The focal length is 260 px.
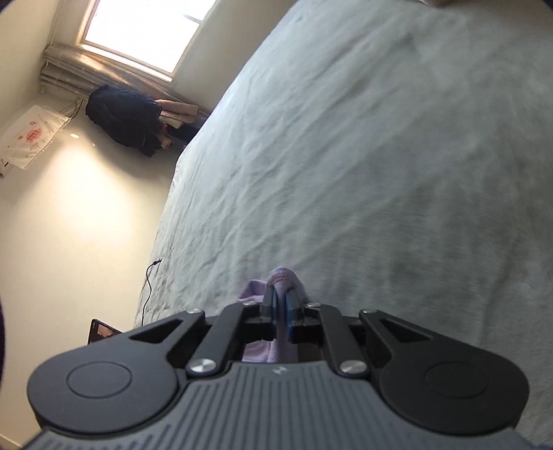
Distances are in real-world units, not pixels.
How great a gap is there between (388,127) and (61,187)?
242.3 centimetres

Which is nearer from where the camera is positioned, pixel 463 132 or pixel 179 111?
pixel 463 132

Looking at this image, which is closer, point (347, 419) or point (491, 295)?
point (347, 419)

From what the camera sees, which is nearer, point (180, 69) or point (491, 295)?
point (491, 295)

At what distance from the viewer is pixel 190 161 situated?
4.273ft

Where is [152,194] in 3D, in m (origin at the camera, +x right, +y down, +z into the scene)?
(-1.184, -0.334, 2.203)

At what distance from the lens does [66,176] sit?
5.486 feet

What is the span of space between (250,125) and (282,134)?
0.219 metres

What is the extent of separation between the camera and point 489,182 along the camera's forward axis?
106 millimetres

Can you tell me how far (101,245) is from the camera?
165.6 cm

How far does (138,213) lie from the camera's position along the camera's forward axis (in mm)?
2017

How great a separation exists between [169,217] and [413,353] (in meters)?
1.278

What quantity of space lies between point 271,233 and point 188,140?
102.08 inches

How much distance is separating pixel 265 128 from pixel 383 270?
38.6 centimetres

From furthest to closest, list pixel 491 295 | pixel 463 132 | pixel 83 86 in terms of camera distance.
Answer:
pixel 83 86, pixel 463 132, pixel 491 295

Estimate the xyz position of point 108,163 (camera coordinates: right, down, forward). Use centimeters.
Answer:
(-163.3, -63.8, 203.1)

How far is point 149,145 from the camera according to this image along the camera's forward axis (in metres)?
2.236

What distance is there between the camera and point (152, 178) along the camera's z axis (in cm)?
229.5

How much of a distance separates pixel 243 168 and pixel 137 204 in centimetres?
198.2

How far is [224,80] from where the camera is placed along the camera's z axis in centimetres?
218.4

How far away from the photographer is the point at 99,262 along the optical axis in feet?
5.196

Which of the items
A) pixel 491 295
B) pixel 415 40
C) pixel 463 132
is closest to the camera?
pixel 491 295

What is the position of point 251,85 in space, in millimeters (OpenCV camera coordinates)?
(-94, -497, 788)
